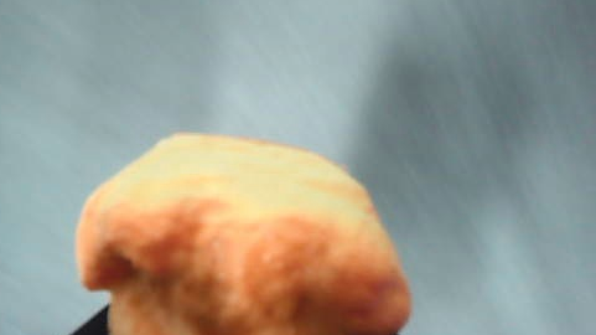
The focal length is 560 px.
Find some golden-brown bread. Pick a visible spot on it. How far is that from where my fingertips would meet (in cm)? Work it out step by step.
Where the fingertips would meet: at (233, 296), depth ≈ 12.3 cm
Golden-brown bread: at (245, 259), depth ≈ 7.7 cm
Ahead = object depth − fingertip depth = 7.7 − 12.3 = -4.6 cm
Right of the fingertips ≈ 0.1 cm
Down from the fingertips ≈ -1.6 cm
Total distance = √(ahead² + right² + down²) = √((-4.6)² + 0.1² + (-1.6)²) = 4.9 cm
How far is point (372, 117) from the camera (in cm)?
23.5
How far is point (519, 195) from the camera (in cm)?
22.6
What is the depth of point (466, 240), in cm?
23.1
